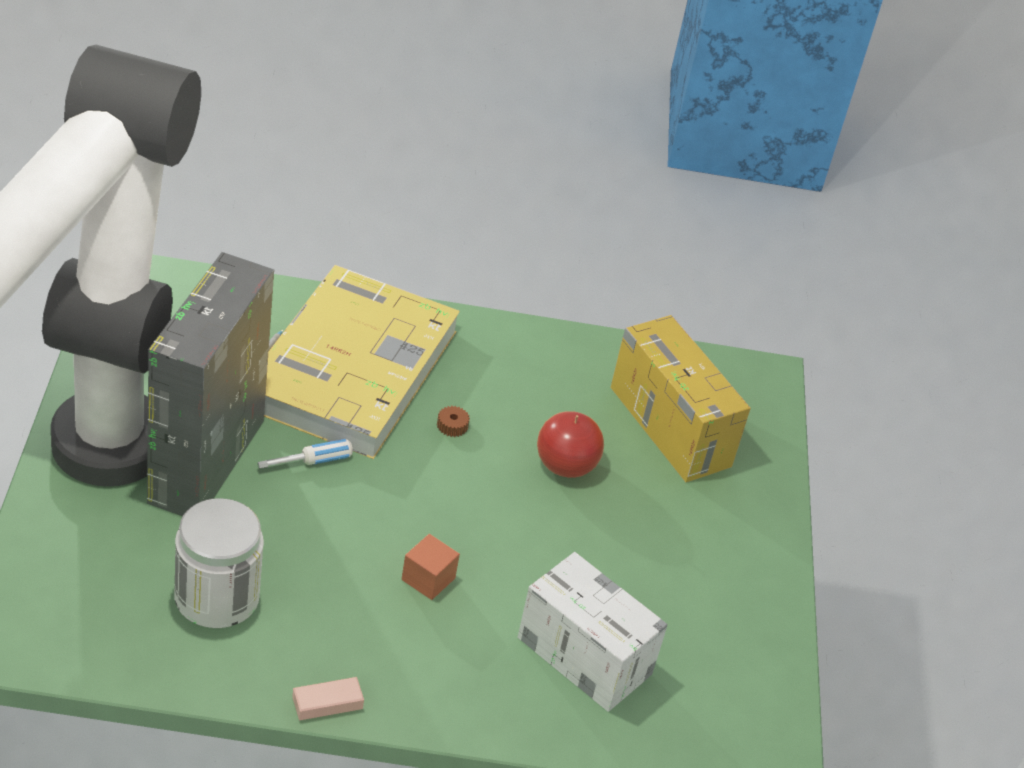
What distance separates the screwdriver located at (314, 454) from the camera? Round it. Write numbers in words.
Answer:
two hundred two centimetres
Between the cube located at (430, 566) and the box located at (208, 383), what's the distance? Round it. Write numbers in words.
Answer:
twenty-nine centimetres
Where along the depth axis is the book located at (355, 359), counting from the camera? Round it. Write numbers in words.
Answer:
two hundred eleven centimetres
